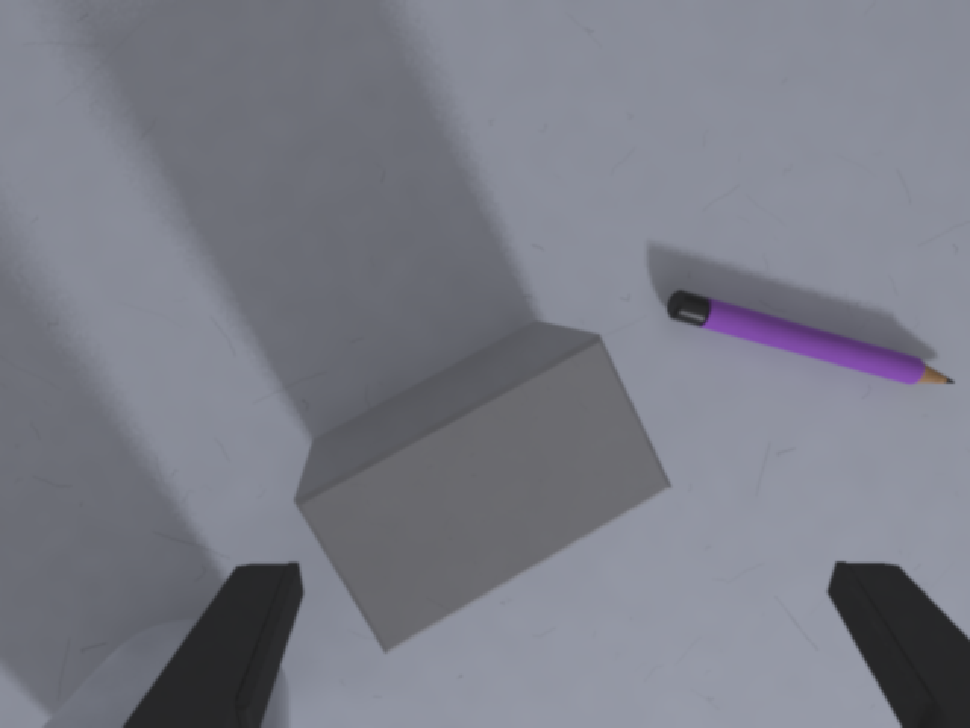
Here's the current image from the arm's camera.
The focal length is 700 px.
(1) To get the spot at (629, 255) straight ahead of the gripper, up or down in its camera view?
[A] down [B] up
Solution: B
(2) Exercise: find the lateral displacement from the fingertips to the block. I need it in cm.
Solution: 1.4 centimetres to the left
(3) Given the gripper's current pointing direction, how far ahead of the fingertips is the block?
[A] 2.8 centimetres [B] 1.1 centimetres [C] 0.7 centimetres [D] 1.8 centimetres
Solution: A
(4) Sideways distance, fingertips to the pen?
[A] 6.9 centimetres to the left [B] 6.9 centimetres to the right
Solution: B
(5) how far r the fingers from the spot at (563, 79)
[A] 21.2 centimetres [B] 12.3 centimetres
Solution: B
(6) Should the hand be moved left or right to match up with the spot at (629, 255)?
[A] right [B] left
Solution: A
